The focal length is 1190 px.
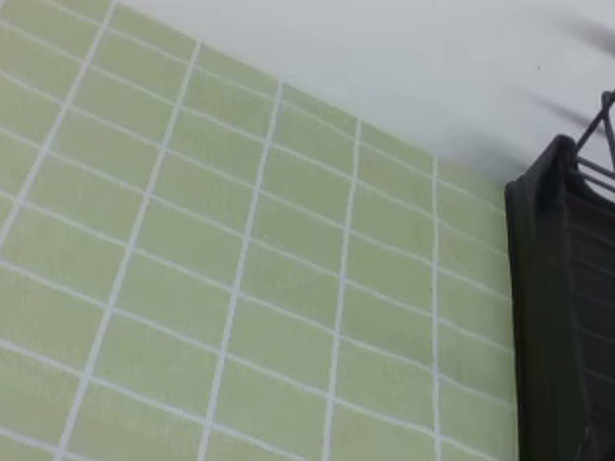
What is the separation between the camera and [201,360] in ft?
1.63

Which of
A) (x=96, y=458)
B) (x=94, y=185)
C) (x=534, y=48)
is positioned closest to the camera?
(x=96, y=458)

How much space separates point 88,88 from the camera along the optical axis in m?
0.61

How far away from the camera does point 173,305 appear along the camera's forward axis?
517 millimetres

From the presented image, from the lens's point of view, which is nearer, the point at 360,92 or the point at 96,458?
the point at 96,458

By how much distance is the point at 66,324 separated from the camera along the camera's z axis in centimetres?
48.0

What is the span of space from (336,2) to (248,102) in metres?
0.07

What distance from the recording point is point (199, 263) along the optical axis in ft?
1.79

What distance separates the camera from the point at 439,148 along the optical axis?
2.374 feet

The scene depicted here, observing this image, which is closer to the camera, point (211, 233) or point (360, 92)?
point (211, 233)

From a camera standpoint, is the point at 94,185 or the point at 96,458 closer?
the point at 96,458

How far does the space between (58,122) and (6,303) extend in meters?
0.13

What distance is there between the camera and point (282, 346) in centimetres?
52.7

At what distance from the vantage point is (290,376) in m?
0.51

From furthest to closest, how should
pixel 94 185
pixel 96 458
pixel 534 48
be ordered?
pixel 534 48
pixel 94 185
pixel 96 458

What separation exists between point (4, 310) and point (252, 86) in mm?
260

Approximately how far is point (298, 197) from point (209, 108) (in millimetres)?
74

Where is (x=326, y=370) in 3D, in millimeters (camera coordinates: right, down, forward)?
(8, 62, 526)

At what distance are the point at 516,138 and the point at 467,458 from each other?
0.25m

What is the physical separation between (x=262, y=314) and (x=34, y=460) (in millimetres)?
147

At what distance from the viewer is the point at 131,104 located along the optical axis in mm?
621

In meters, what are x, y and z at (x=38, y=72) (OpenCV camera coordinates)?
(-0.135, -0.079, 0.608)

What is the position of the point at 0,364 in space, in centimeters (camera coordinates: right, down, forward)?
(-11.5, 5.0, 44.9)
